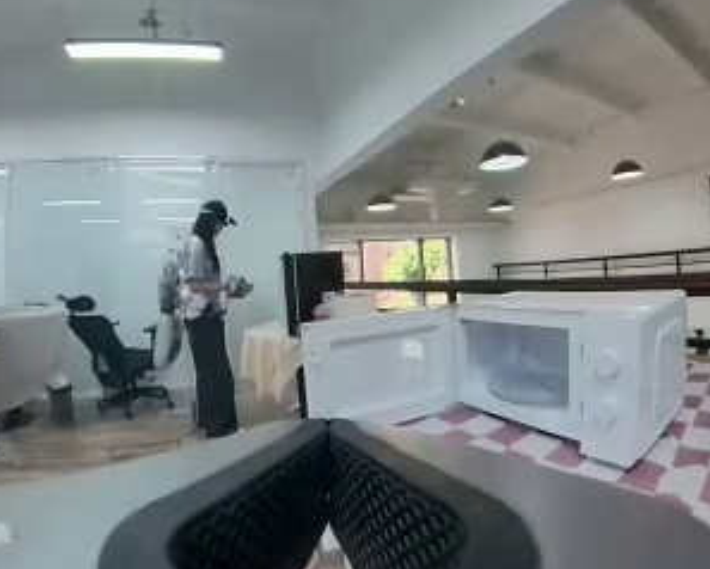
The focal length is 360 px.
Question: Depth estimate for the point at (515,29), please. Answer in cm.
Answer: about 140.7cm

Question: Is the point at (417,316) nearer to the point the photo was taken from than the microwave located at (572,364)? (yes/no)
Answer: no

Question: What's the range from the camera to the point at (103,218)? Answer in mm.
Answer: about 3123mm

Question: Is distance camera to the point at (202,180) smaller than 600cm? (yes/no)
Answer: yes

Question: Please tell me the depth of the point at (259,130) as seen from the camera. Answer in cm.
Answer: about 368.5cm

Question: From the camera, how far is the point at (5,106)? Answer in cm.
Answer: about 255.6cm

